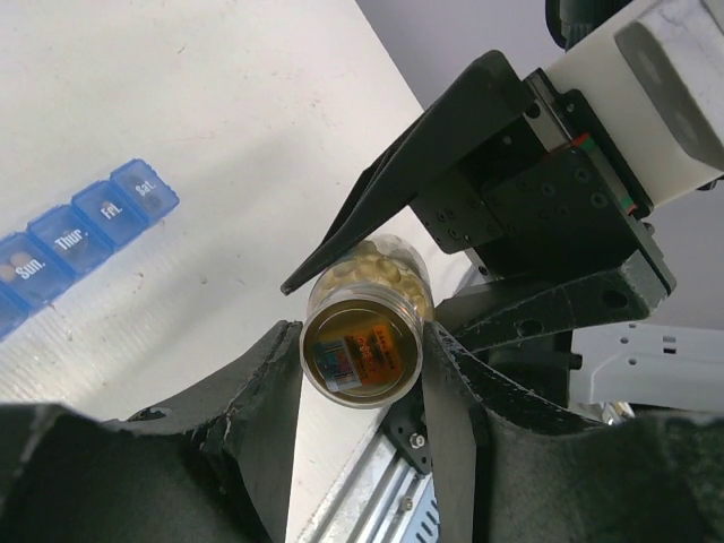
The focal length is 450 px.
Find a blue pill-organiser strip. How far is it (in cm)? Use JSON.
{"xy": [76, 236], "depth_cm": 25.5}
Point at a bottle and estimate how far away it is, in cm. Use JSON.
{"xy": [370, 302], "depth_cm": 13.5}
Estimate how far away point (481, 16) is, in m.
0.528
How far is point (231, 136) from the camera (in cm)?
37.2
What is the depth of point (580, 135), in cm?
14.6
